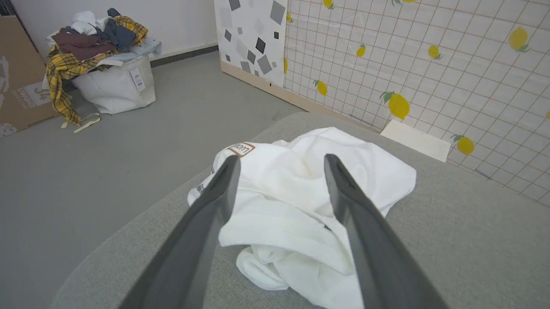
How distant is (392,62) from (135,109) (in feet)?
3.867

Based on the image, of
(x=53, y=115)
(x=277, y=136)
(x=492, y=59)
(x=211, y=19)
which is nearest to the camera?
(x=277, y=136)

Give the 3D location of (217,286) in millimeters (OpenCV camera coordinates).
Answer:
(-55, 126, 203)

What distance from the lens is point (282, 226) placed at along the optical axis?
6.16 inches

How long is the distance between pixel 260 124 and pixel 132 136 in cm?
56.7

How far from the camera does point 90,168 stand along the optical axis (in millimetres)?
774

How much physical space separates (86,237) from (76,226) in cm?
6.1

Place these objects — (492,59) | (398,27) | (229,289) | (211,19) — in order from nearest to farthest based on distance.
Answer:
(229,289)
(492,59)
(398,27)
(211,19)

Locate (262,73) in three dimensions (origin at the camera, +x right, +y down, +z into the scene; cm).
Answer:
(-7.0, -45.3, 116.2)

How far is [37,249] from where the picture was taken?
0.559 m

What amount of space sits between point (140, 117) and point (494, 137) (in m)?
1.401

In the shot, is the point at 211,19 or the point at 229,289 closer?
the point at 229,289

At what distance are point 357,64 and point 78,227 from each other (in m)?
1.091

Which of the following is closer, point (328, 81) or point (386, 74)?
point (386, 74)

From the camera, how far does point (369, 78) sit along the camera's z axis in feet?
2.652

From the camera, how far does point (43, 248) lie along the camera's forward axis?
564mm

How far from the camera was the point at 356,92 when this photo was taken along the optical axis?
0.872m

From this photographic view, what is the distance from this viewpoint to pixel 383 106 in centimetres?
82.8

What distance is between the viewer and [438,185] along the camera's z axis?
30.6 centimetres

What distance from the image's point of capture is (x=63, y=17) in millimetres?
969

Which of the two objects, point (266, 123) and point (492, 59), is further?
point (266, 123)

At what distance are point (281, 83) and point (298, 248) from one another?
105.9 centimetres

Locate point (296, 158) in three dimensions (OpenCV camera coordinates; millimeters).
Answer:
(23, 4, 229)
